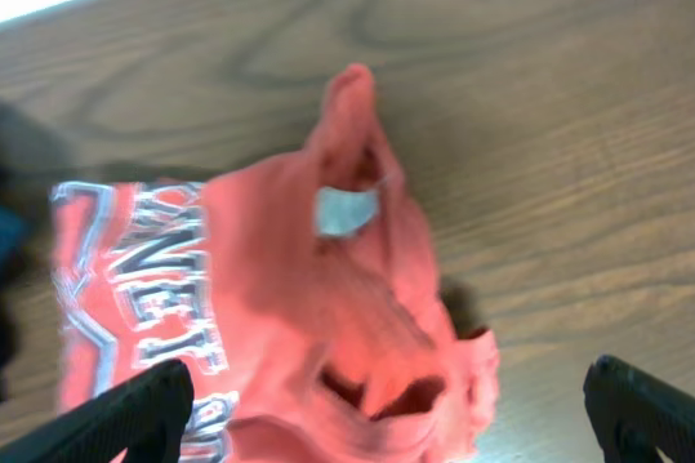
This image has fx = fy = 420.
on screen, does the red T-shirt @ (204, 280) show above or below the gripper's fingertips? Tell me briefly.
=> The red T-shirt @ (204, 280) appears above the gripper's fingertips in the image.
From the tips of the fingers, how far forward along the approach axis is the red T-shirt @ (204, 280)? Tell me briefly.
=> About 95 mm along the axis.
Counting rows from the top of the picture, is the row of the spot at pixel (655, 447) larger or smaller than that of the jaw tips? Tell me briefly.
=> The row number is larger for the spot at pixel (655, 447).
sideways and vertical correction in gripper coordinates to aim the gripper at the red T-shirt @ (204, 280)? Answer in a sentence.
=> Move the gripper 87 mm to the left and 35 mm down.
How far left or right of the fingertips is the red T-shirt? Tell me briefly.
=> Looks like 87 mm to the left.
